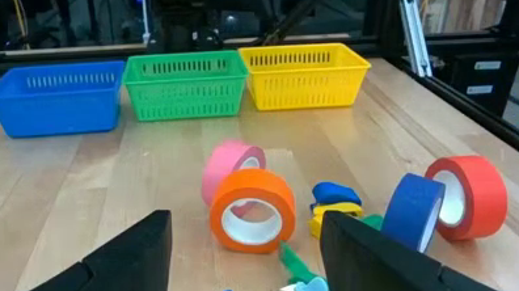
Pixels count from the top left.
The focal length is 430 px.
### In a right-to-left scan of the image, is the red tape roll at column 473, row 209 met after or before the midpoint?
before

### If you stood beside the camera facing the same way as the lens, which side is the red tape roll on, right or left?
right

